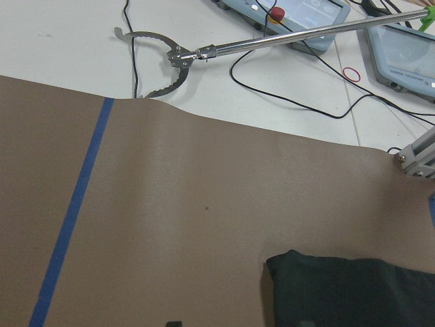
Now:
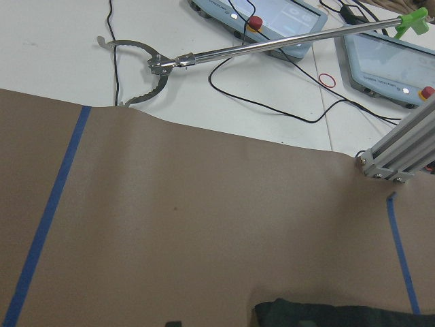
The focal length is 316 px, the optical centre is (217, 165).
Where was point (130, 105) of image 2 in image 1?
[149, 99]
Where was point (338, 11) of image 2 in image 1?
[359, 3]
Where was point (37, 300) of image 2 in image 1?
[63, 307]
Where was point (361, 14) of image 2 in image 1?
[383, 6]
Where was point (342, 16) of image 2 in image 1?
[363, 8]
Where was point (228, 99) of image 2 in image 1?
[251, 93]
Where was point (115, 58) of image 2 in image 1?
[133, 50]
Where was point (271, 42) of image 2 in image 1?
[293, 34]
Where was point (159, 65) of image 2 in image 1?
[179, 57]
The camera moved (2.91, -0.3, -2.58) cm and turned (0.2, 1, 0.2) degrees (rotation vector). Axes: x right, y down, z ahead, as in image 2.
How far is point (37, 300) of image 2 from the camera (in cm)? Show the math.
Same point in image 1: (63, 307)
Lens distortion: small
With the camera's turn undone = (63, 307) rotated by (-0.2, -1, -0.2) degrees = (56, 310)
Shift in x = 56 − 37 = 19 px
Pixels from centre = 56 − 217 = -161 px
Depth = (focal length × move right − pixels from centre × move ahead) ÷ shift = (316 × 2.91 − (-161) × (-2.58)) ÷ 19 = (919.56 − 415.38) ÷ 19 = 504.18 ÷ 19 = 26.5 cm
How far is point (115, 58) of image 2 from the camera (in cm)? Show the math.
Same point in image 1: (133, 50)
Lens distortion: small
With the camera's turn undone = (133, 50) rotated by (-0.2, -1, -0.2) degrees = (127, 51)
Shift in x = 127 − 115 = 12 px
Pixels from centre = 127 − 217 = -90 px
Depth = (focal length × move right − pixels from centre × move ahead) ÷ shift = (316 × 2.91 − (-90) × (-2.58)) ÷ 12 = (919.56 − 232.2) ÷ 12 = 687.36 ÷ 12 = 57.3 cm
